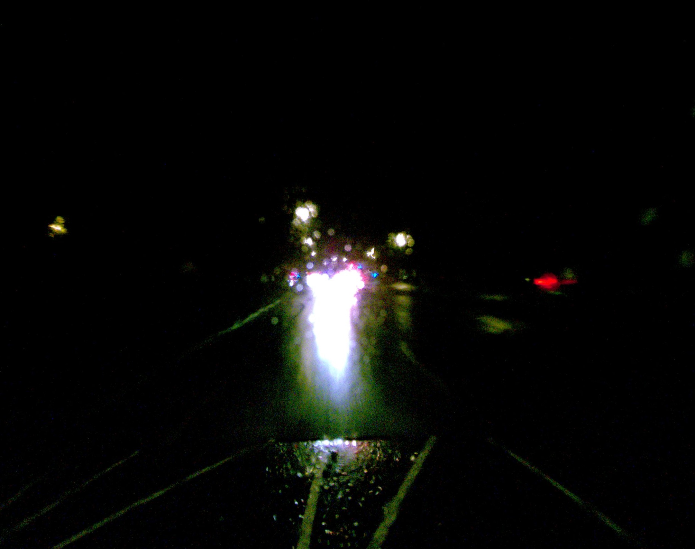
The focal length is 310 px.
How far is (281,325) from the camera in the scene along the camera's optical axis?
1103 centimetres

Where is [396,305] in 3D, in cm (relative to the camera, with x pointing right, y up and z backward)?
(263, -165, -1707)

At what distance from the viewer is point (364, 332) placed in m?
9.30

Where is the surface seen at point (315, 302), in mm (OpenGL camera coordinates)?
(-2016, -1757, -19709)

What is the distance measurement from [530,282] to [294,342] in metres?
16.2

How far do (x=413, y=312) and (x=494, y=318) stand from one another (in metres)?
3.32

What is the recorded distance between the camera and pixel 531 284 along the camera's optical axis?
1886cm

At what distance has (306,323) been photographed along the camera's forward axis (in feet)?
37.3

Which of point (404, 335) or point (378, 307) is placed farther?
point (378, 307)

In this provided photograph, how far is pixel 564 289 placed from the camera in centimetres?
1674

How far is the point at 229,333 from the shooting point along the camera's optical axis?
364 inches

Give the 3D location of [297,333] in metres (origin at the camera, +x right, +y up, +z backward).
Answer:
(-1.50, -1.78, -9.40)

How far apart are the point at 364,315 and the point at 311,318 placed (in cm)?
219

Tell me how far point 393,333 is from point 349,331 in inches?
51.1

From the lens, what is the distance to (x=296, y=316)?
43.9 feet

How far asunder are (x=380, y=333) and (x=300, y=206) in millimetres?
12652

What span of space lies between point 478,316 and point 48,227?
2097 cm

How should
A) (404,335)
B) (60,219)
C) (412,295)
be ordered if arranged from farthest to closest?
(412,295) → (60,219) → (404,335)

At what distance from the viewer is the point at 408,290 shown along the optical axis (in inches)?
1003

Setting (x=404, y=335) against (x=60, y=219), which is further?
(x=60, y=219)

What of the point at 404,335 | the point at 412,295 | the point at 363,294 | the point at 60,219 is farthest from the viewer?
the point at 363,294

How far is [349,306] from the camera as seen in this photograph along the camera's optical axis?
56.0 feet

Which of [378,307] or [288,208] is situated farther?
[288,208]
